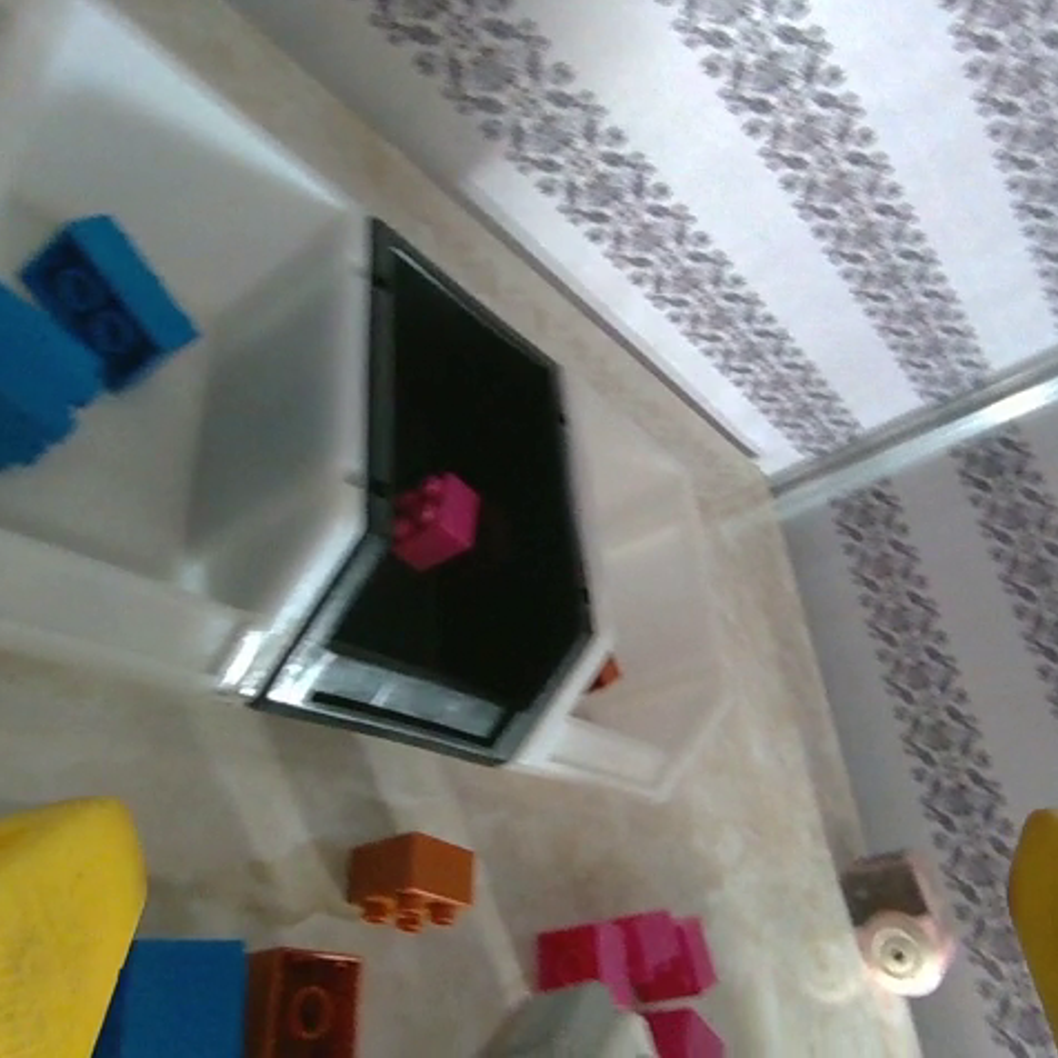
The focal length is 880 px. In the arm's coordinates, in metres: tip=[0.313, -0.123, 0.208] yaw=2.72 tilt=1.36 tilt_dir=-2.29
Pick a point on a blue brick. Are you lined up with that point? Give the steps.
Blue brick: at (90, 278)
Spot straight below the gripper: left of the picture
Offset right in the picture: about -0.048 m, ignoring height (the point only appears right of the landing spot because of the viewpoint)
Offset up in the picture: about 0.207 m
Picture right, in the arm's axes = (cos(yaw), sin(yaw)) = (cos(2.72), sin(2.72)) = (-0.912, 0.409)
Picture up, in the arm's axes = (-sin(yaw), cos(yaw)) = (-0.409, -0.912)
Move = offset right * picture right + offset up * picture up = -0.048 * (-0.912, 0.409) + 0.207 * (-0.409, -0.912) = (-0.041, -0.208) m
New position = tip + move = (0.313, -0.123) + (-0.041, -0.208) = (0.272, -0.331) m
Distance to move = sqrt((-0.041)^2 + (-0.208)^2) = 0.212 m
Lined up (within 0.02 m)? 0.212 >= 0.02, so no
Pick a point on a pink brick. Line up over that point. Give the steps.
Pink brick: at (590, 952)
Spot straight below the gripper: left of the picture
Offset right in the picture: about 0.231 m
Offset up in the picture: about 0.078 m
Picture right, in the arm's axes = (cos(yaw), sin(yaw)) = (cos(2.72), sin(2.72)) = (-0.912, 0.409)
Picture up, in the arm's axes = (-sin(yaw), cos(yaw)) = (-0.409, -0.912)
Move = offset right * picture right + offset up * picture up = 0.231 * (-0.912, 0.409) + 0.078 * (-0.409, -0.912) = (-0.243, 0.023) m
New position = tip + move = (0.313, -0.123) + (-0.243, 0.023) = (0.070, -0.100) m
Distance to move = sqrt((-0.243)^2 + 0.023^2) = 0.244 m
Lined up before moving (within 0.02 m)? 0.244 >= 0.02, so no
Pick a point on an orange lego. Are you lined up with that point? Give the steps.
Orange lego: at (412, 879)
Spot straight below the gripper: left of the picture
Offset right in the picture: about 0.126 m
Offset up in the picture: about 0.073 m
Picture right, in the arm's axes = (cos(yaw), sin(yaw)) = (cos(2.72), sin(2.72)) = (-0.912, 0.409)
Picture up, in the arm's axes = (-sin(yaw), cos(yaw)) = (-0.409, -0.912)
Move = offset right * picture right + offset up * picture up = 0.126 * (-0.912, 0.409) + 0.073 * (-0.409, -0.912) = (-0.145, -0.015) m
New position = tip + move = (0.313, -0.123) + (-0.145, -0.015) = (0.168, -0.138) m
Distance to move = sqrt((-0.145)^2 + (-0.015)^2) = 0.146 m
Lined up (within 0.02 m)? 0.146 >= 0.02, so no
